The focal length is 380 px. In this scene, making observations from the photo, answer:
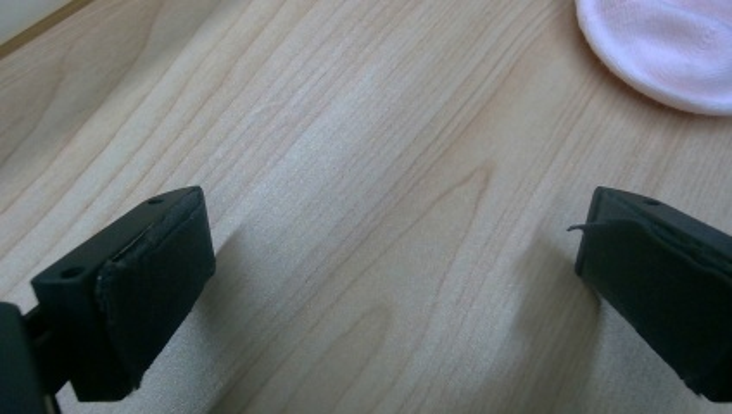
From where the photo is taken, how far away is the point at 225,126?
0.367 feet

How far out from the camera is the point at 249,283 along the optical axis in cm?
9.4

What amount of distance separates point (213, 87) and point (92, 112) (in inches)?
1.45

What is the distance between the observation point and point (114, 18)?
129 mm

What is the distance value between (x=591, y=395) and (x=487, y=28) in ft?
0.373

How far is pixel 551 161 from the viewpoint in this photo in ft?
0.355

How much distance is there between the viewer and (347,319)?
3.58 inches

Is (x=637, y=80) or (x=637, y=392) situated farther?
(x=637, y=80)

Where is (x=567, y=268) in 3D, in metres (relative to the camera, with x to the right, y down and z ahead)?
(0.052, 0.016, 0.096)

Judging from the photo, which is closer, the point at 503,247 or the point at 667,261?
the point at 667,261

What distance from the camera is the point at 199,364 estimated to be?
87mm

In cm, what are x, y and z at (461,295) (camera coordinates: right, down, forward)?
(2.4, 2.2, 9.3)

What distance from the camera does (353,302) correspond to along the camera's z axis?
0.093m

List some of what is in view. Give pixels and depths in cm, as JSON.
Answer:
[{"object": "pink sock", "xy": [667, 45], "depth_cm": 12.1}]

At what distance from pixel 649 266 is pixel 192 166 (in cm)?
11.1

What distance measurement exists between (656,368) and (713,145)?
7.0 cm

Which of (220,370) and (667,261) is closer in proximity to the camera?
(667,261)

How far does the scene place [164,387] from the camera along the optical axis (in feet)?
0.279
